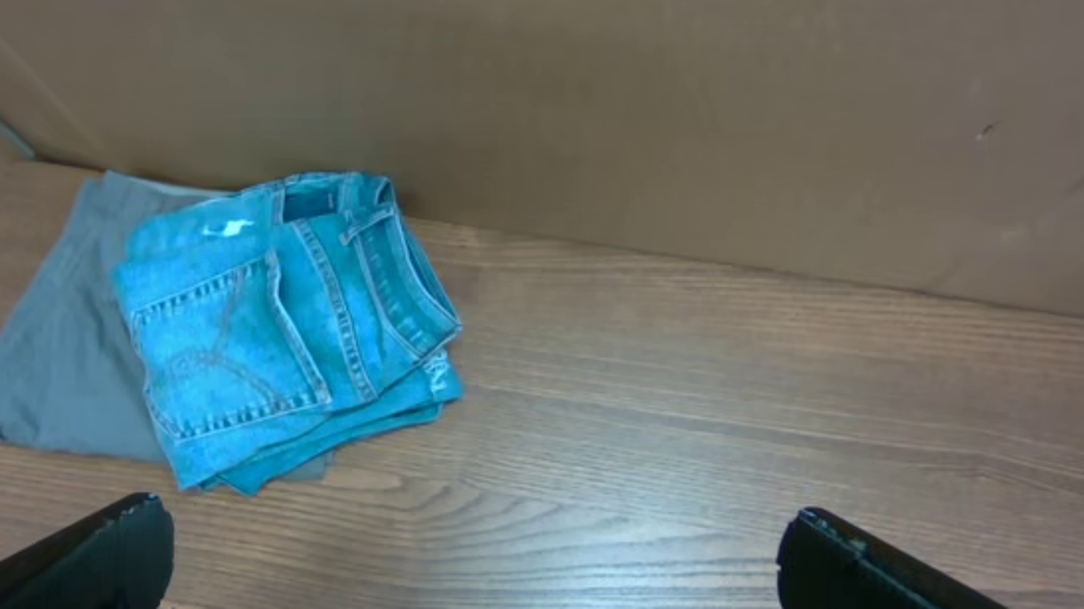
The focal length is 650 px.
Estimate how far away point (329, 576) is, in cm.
50.1
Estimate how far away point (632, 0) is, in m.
0.38
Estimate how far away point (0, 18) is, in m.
0.48
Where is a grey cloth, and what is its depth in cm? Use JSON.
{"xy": [50, 398], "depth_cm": 51.9}
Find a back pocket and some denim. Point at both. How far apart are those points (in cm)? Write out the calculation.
Back pocket: pixel (230, 364), depth ≈ 49.0 cm
Denim: pixel (291, 319), depth ≈ 49.5 cm
Gap in the image plane ≈ 5.8 cm
Depth gap = 49.5 - 49.0 = 0.5 cm
Distance = sqrt(gap in the image plane^2 + depth gap^2) = sqrt(5.8^2 + 0.5^2) = 5.8 cm
